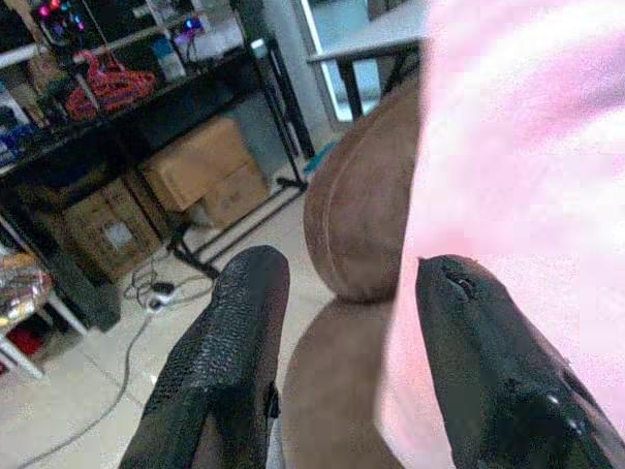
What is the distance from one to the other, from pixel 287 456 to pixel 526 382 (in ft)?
1.900

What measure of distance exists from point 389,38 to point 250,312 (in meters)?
0.918

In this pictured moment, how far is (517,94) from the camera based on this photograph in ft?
0.468

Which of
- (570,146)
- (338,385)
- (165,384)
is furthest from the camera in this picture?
(338,385)

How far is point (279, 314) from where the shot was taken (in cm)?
8.8

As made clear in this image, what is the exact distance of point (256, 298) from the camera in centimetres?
7.5

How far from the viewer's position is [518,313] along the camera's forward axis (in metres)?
0.073

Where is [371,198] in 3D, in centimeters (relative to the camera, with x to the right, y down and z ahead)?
(9.3, -5.6, 66.3)

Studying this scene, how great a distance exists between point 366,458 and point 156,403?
49.9 cm

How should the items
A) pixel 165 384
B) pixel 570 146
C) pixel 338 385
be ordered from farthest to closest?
pixel 338 385 > pixel 570 146 > pixel 165 384

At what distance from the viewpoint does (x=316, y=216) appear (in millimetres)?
691

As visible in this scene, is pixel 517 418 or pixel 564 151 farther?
pixel 564 151

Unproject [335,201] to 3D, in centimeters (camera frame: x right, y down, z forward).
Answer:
(3.6, -5.2, 67.1)

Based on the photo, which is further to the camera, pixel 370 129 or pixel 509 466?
pixel 370 129

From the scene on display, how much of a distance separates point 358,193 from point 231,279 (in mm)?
594

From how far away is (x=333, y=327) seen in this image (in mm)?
708

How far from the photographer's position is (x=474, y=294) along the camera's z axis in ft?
0.249

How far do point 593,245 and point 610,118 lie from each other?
0.037 m

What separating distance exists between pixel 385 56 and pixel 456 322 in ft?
2.906

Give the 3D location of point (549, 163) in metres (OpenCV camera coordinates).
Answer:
(0.074, -0.022, 0.130)

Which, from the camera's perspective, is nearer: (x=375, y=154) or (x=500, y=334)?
(x=500, y=334)

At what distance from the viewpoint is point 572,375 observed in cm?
6.4

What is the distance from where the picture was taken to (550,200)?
12.8 centimetres
